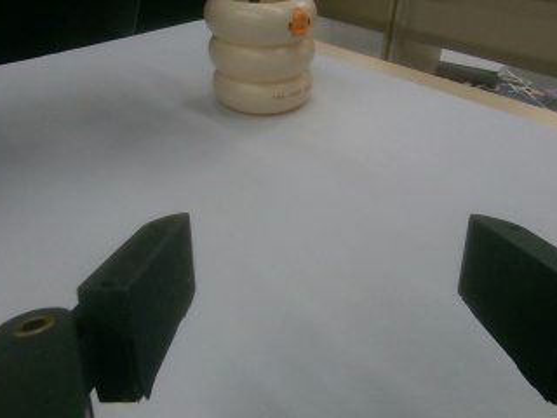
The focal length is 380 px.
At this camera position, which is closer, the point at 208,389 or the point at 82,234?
the point at 208,389

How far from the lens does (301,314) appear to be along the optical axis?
205mm

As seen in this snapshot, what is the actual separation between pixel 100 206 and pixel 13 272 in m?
0.067

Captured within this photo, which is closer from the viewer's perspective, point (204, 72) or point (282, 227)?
point (282, 227)

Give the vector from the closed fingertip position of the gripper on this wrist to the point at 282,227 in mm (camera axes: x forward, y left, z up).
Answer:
(144, 10, -6)

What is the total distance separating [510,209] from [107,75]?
0.438 metres

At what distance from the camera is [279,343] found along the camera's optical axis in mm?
192

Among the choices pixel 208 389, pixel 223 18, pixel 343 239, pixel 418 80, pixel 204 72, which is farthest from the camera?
pixel 418 80

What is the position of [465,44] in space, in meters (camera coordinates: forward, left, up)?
(1.528, -0.775, 0.680)

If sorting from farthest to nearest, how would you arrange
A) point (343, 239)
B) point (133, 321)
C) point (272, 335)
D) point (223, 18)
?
point (223, 18) > point (343, 239) > point (272, 335) > point (133, 321)

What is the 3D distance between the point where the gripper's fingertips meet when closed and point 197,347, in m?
0.114

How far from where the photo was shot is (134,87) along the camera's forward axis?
423 mm

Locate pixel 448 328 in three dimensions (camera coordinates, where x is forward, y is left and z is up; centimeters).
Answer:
(19.6, -9.0, -6.3)

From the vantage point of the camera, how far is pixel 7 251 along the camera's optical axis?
240 mm

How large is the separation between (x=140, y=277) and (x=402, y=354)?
157 millimetres

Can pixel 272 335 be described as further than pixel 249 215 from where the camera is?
No

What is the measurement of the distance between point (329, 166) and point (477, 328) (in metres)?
0.163

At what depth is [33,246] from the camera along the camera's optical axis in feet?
0.798

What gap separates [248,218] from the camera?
0.263 metres

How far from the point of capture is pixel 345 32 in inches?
86.35

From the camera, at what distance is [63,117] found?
0.371 meters

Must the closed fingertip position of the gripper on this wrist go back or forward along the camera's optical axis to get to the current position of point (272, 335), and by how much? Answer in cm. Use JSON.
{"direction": "forward", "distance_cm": 8.4}

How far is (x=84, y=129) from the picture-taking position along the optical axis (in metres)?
0.353

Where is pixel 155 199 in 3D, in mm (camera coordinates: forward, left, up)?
(278, 89, 7)

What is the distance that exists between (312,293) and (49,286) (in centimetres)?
15.0

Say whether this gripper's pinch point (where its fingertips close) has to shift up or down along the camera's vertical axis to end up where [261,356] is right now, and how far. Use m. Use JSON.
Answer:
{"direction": "down", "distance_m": 0.066}

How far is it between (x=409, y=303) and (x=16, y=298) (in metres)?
0.218
